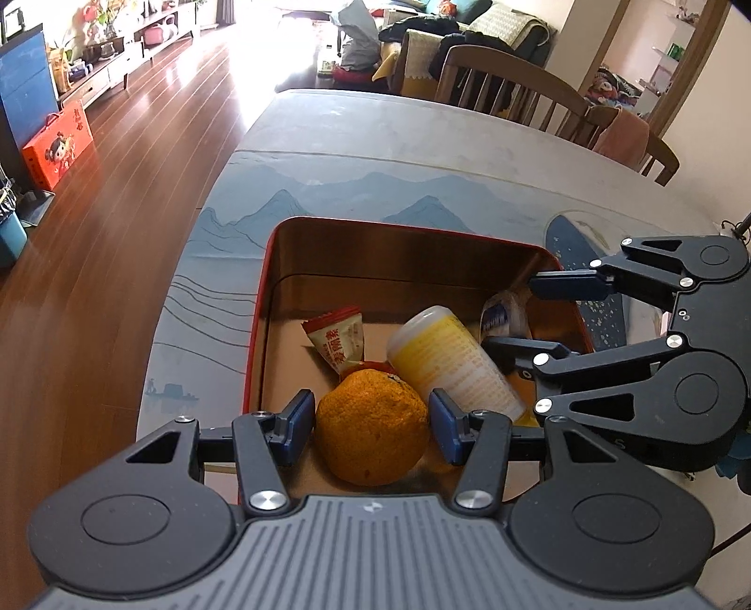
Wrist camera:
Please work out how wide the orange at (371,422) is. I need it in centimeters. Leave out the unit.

4.9

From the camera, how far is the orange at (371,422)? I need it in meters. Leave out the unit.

0.132

